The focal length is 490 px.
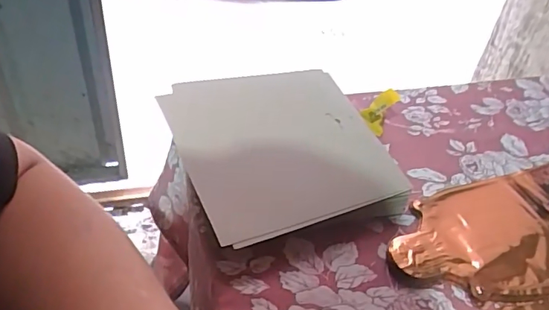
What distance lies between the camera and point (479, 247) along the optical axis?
396 millimetres

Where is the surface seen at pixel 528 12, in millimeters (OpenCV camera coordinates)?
(607, -340, 1159)

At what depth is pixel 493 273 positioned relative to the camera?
1.249 feet

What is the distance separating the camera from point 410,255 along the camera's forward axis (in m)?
0.377

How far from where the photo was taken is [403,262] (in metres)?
0.372

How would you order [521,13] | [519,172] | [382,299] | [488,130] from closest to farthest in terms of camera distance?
[382,299]
[519,172]
[488,130]
[521,13]

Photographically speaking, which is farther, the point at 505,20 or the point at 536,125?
the point at 505,20

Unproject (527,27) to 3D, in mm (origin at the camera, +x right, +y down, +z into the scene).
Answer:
(613, -309, 1175)

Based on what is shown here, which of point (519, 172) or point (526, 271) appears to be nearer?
point (526, 271)

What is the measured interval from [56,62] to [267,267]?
1.080m

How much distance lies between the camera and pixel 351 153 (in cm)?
42.8

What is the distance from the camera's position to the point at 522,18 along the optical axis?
1.183 m

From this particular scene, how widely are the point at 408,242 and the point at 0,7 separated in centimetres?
111.6

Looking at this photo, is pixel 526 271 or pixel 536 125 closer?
pixel 526 271

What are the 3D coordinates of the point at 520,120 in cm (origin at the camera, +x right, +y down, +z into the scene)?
(27.3, -3.8, 53.9)

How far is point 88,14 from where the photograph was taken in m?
1.170

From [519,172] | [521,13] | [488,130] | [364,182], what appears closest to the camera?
[364,182]

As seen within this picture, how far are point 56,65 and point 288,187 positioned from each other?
1060 millimetres

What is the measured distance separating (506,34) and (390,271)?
3.502 ft

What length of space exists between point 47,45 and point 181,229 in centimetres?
86.9

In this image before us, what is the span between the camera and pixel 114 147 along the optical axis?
142.4 centimetres

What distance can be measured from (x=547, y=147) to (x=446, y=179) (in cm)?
13.3

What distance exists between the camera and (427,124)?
52.2 centimetres
